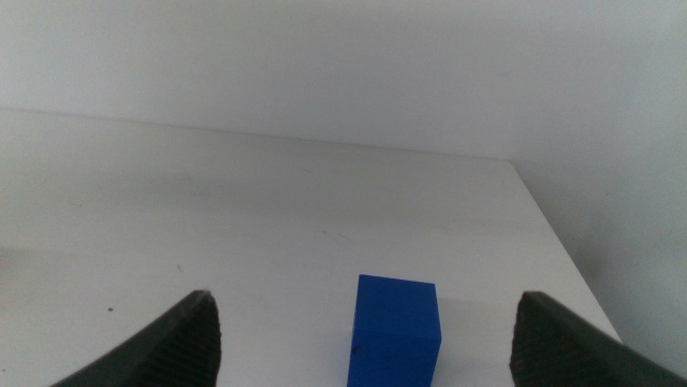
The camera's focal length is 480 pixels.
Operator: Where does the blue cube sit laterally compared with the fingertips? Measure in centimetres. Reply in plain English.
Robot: Taken left-right from the claw, the blue cube is located 2.4 centimetres right.
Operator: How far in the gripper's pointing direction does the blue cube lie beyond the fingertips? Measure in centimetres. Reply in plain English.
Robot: The axial distance from the jaws to the blue cube is 12.6 centimetres.
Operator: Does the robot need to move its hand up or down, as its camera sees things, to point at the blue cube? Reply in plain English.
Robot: For pointing at the blue cube, the required shift in the wrist image is down.
